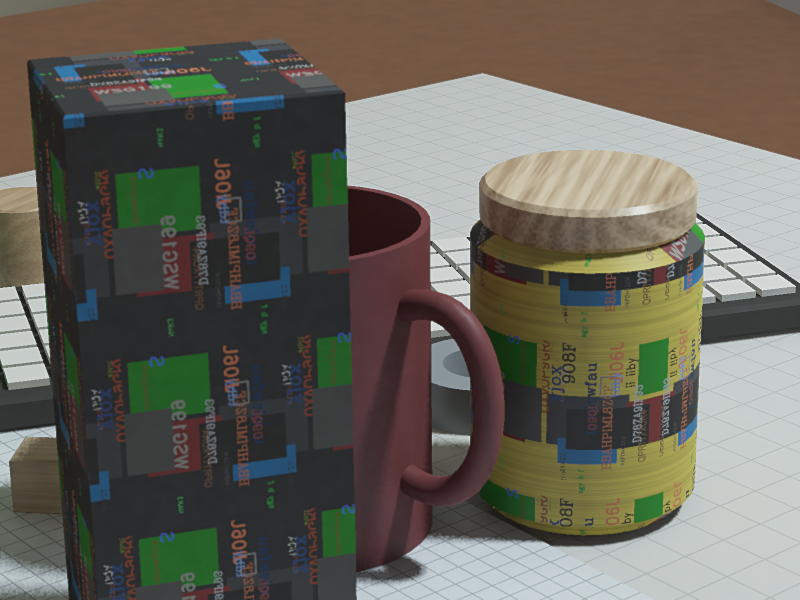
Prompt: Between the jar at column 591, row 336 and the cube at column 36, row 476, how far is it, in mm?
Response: 203

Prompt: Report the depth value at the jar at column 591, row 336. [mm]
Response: 667

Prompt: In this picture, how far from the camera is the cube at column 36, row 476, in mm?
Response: 714

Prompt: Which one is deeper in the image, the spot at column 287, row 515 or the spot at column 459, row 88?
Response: spot at column 459, row 88

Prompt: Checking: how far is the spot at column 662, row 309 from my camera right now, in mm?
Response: 671

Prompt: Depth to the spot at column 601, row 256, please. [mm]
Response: 662

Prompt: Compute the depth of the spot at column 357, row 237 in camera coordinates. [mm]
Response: 714

